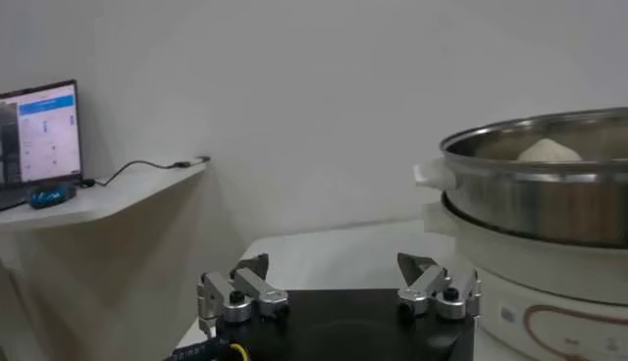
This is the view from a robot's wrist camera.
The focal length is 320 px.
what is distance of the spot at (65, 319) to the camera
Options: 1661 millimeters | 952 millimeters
952 millimeters
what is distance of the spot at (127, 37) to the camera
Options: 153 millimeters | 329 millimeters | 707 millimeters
707 millimeters
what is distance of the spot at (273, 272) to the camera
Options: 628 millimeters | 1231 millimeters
628 millimeters
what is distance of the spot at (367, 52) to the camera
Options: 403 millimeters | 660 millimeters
660 millimeters
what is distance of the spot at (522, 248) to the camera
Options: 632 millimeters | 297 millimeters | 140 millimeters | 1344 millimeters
297 millimeters
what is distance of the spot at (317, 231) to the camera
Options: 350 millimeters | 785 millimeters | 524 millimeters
785 millimeters
